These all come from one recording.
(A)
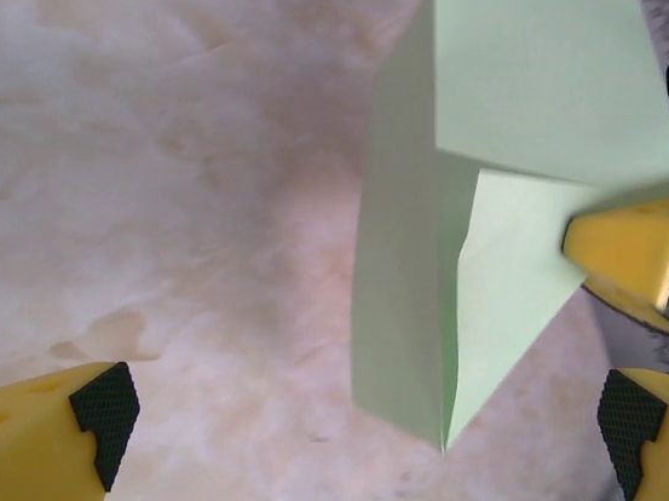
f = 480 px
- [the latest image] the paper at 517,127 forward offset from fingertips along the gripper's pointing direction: 0.110 m
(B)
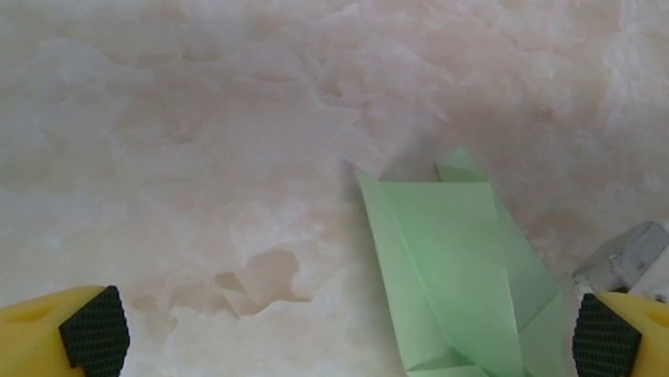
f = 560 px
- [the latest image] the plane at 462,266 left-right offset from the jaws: 0.057 m to the right
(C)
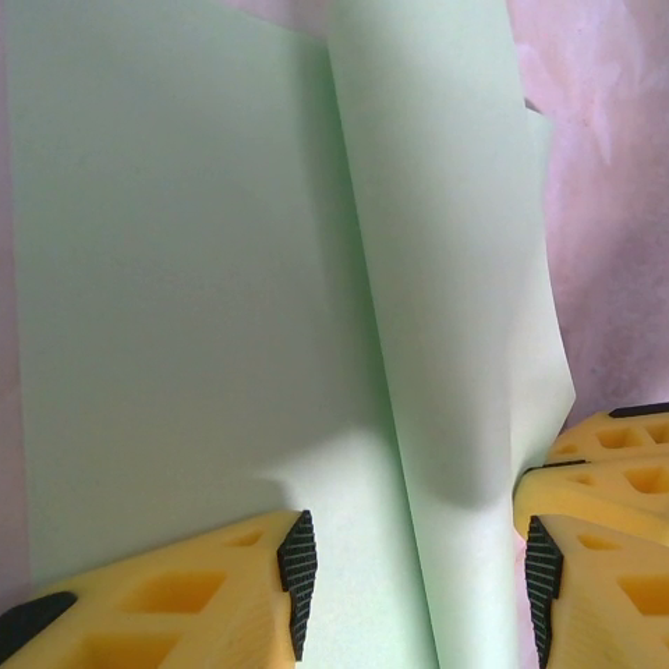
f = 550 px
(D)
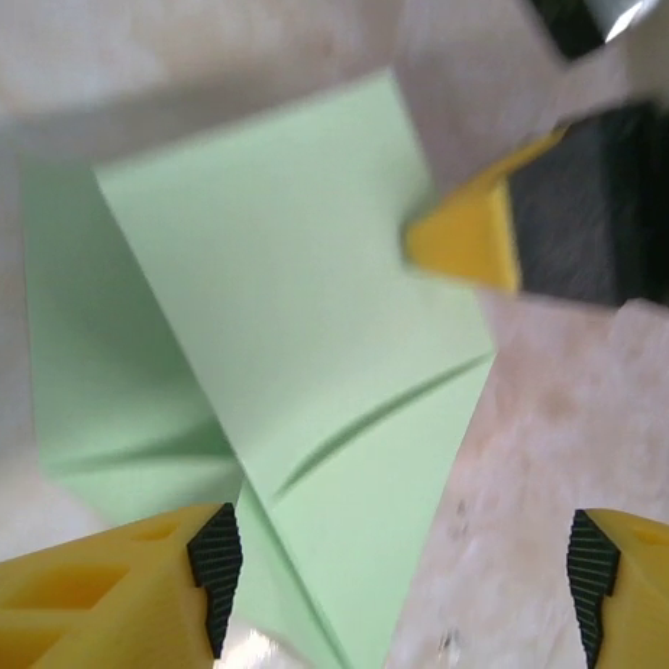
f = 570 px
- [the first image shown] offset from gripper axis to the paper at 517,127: 0.057 m to the right, then 0.022 m up
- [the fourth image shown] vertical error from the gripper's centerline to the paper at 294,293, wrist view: 0.008 m up
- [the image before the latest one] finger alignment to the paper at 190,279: 0.031 m to the left, then 0.047 m up
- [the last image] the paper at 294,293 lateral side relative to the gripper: left
